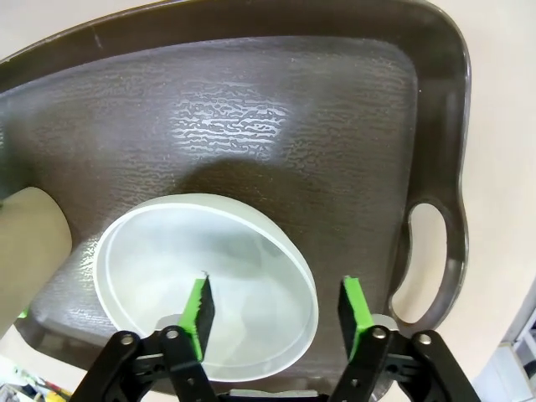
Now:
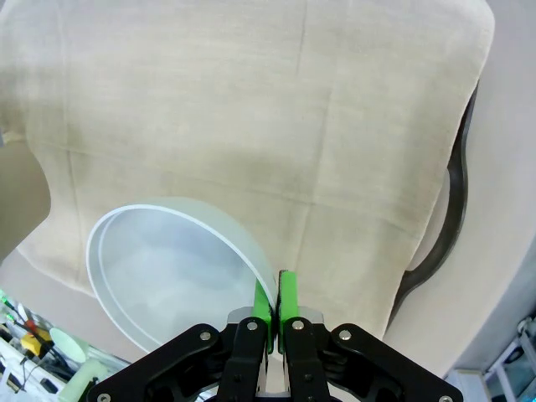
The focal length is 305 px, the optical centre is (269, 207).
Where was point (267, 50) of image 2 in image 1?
[198, 110]
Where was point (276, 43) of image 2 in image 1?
[207, 98]
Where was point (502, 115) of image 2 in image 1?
[500, 127]
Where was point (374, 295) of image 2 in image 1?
hidden
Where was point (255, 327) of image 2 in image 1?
on the gripper
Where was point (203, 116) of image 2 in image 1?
[146, 198]
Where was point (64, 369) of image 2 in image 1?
out of view
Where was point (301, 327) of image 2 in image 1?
on the gripper
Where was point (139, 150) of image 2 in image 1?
[94, 239]
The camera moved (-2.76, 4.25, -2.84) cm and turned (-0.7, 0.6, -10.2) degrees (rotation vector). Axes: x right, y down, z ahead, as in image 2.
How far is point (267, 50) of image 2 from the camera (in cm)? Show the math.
Same point in image 1: (198, 110)
Lens distortion: too large to triangulate
Depth by eye ~ 17.8 cm
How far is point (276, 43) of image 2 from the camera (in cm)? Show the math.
Same point in image 1: (207, 98)
Lens distortion: too large to triangulate
Depth by eye ~ 17.5 cm
